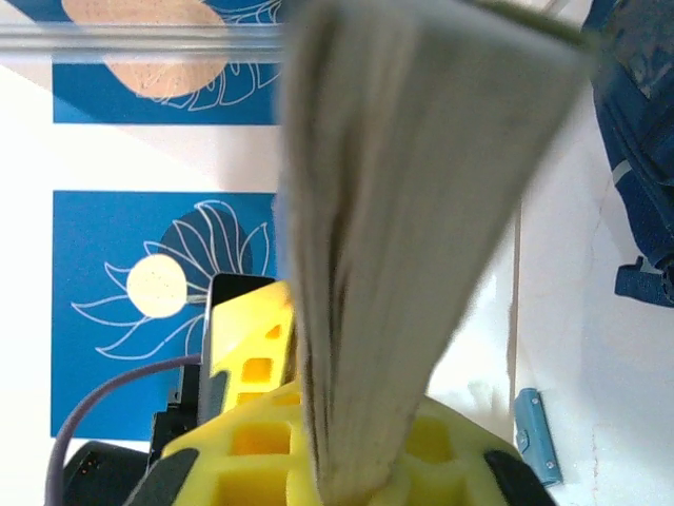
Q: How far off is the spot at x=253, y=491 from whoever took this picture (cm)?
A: about 6.0 cm
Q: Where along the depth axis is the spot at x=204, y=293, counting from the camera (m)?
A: about 0.666 m
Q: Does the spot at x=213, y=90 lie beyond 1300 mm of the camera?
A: no
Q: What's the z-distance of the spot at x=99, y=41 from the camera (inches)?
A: about 25.6 in
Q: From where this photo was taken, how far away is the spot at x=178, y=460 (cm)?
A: about 6.0 cm
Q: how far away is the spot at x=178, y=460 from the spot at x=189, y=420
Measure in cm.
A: about 14.9 cm
